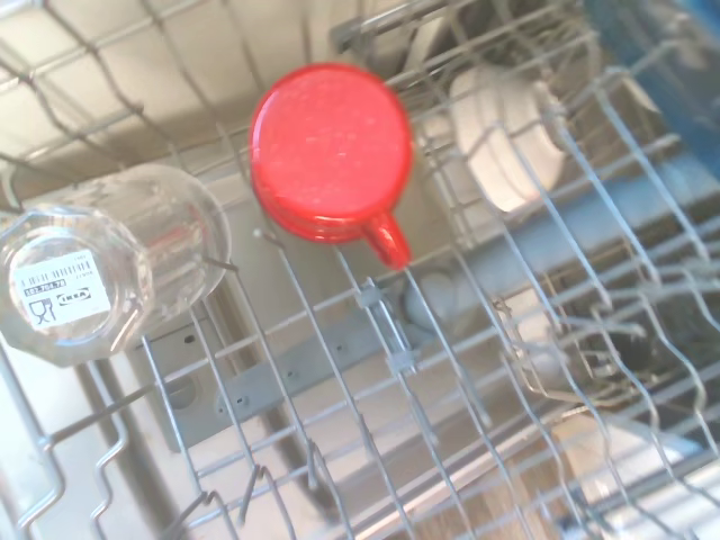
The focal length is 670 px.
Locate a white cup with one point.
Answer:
(509, 140)

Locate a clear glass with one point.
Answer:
(104, 275)

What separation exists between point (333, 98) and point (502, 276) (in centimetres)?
15.3

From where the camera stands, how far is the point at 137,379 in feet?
2.001

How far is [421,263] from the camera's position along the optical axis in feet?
1.367

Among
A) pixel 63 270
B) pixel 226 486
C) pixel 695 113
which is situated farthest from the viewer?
pixel 226 486

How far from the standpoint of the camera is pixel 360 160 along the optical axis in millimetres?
324

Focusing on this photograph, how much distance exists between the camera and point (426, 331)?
40.9 cm

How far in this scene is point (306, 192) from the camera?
0.322 m

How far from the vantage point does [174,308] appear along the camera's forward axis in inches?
12.81

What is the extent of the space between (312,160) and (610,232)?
199 millimetres

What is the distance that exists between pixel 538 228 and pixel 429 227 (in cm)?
29.8

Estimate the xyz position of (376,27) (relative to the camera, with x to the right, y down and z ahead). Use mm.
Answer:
(5, -168, 463)

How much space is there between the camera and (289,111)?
1.058 feet

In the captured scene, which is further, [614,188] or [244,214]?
[244,214]

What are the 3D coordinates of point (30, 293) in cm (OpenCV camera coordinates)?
(-13.3, 0.8, 26.7)

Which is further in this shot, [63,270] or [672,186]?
[672,186]

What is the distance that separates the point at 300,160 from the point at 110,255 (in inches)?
3.87

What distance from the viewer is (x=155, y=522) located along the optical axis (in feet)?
2.012
